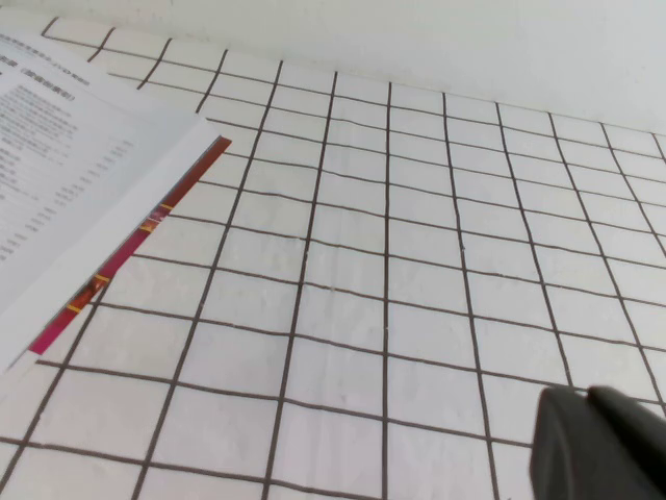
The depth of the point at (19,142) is 38.6 cm.
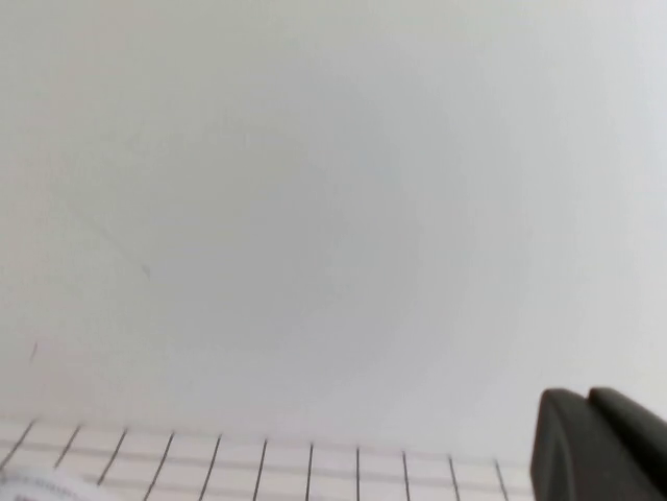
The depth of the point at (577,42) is 49.9 cm.
